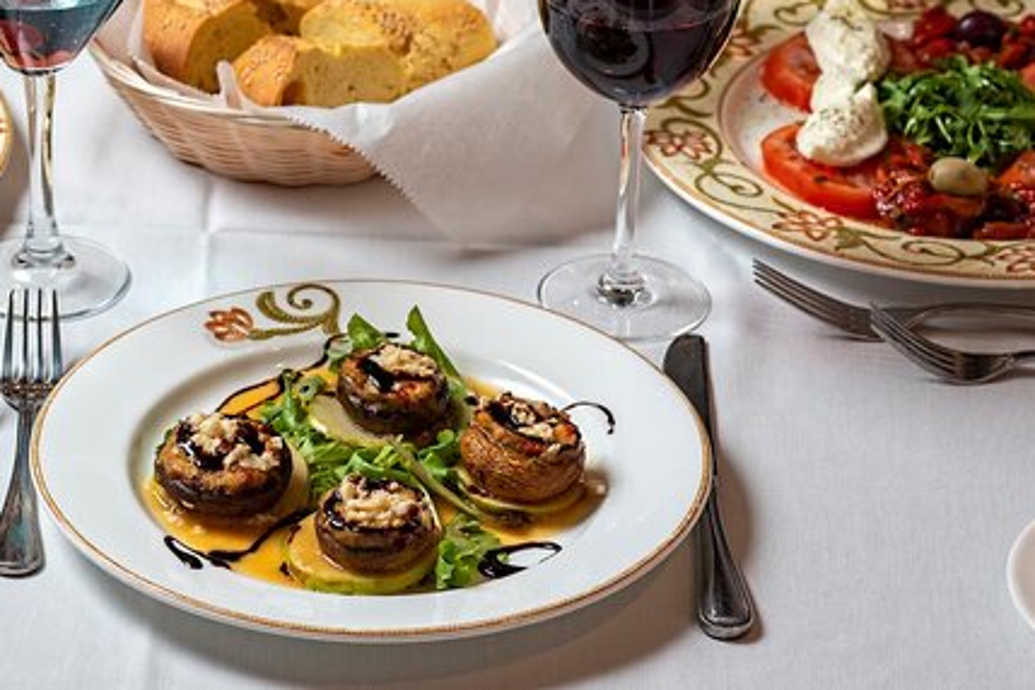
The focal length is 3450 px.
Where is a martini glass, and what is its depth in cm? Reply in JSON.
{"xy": [37, 30], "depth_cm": 135.6}
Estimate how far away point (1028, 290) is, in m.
1.418
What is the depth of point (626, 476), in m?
1.268
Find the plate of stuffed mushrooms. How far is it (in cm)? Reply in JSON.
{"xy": [370, 459], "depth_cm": 126.9}
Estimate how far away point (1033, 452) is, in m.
1.332
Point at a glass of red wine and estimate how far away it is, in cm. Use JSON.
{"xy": [635, 18], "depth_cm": 134.4}
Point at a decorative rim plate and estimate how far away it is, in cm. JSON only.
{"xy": [293, 334], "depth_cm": 135.8}
